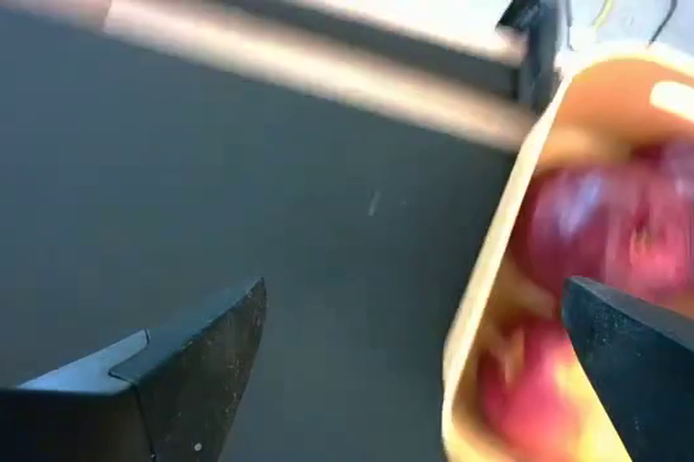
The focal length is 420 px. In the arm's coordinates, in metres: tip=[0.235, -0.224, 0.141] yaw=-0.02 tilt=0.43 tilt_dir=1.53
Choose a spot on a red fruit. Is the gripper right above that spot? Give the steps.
Red fruit: at (638, 231)
Where the gripper would land: (399, 273)
Gap right in the picture ≈ 0.121 m
Gap up in the picture ≈ 0.024 m
Picture right, in the arm's axes = (cos(yaw), sin(yaw)) = (cos(-0.02), sin(-0.02)) = (1.000, -0.020)
Picture up, in the arm's axes = (-sin(yaw), cos(yaw)) = (0.020, 1.000)
Move = gap right × picture right + gap up × picture up = 0.121 × (1.000, -0.020) + 0.024 × (0.020, 1.000) = (0.121, 0.022) m
Target = tip + move = (0.235, -0.224) + (0.121, 0.022) = (0.356, -0.202) m
Distance to move = √(0.121² + 0.022²) = 0.123 m
Lined up (within 0.02 m)? 0.123 ≥ 0.02, so no
